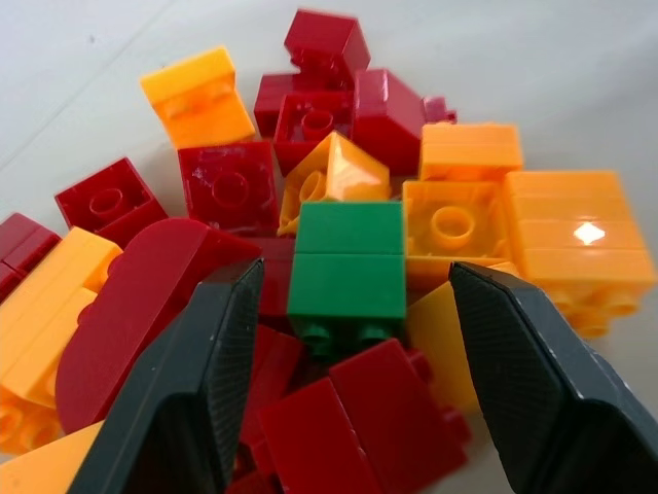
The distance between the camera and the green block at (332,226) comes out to 11.5 centimetres.
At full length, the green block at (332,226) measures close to 2.9 centimetres.
